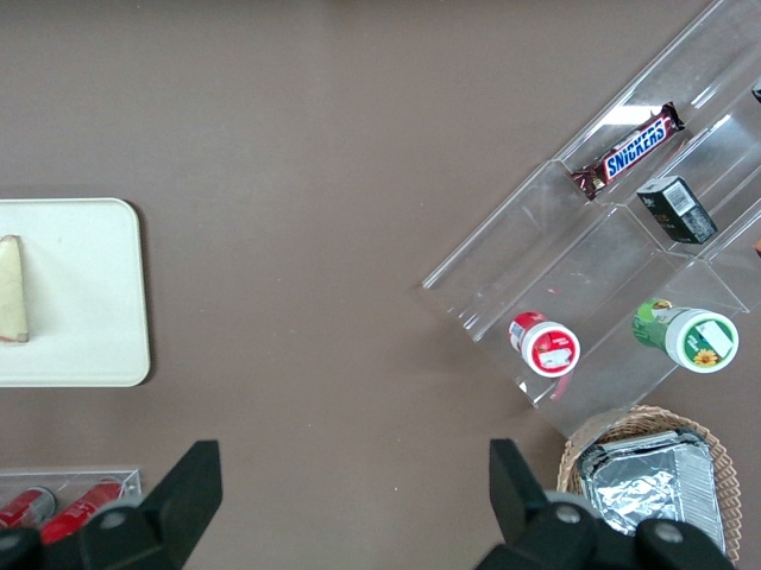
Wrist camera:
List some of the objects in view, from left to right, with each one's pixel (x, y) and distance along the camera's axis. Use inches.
1. red white container: [551, 349], 16.4 in
2. chocolate bar: [584, 183], 21.4 in
3. black box: [668, 198], 18.2 in

